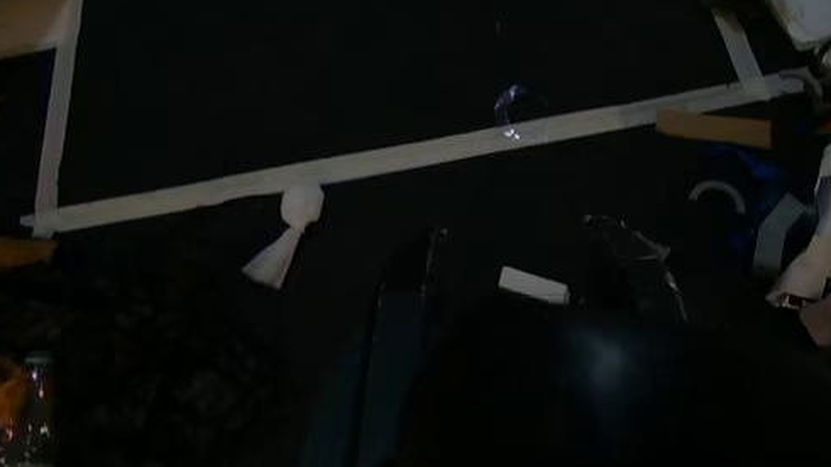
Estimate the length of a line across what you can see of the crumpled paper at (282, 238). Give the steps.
Real span ≈ 13.0 cm
Opposite edges: (260, 282), (312, 183)
Apparent span = √((312 - 260)² + (282 - 183)²) = 112 px
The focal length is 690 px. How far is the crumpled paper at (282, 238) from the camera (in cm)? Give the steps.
Depth = focal length · real span / apparent span = 690 · 13.0 / 112 = 80.1 cm
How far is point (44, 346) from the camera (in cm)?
72.2
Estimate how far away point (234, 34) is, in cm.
97.4
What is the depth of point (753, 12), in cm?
89.8
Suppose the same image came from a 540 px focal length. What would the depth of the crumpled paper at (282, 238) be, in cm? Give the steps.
Depth = focal length · real span / apparent span = 540 · 13.0 / 112 = 62.7 cm
